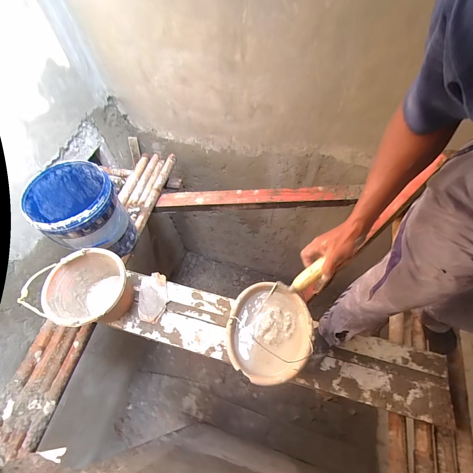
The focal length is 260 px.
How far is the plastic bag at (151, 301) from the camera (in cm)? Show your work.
Opposite edges: (155, 272), (152, 323)
Physical size ≈ 20.3 cm
Size in pixels = √((155 − 152)² + (323 − 272)²) = 51 px
Distance from the camera = focal length × physical size / size in pixels = 260 × 20.3 / 51 = 103.5 cm
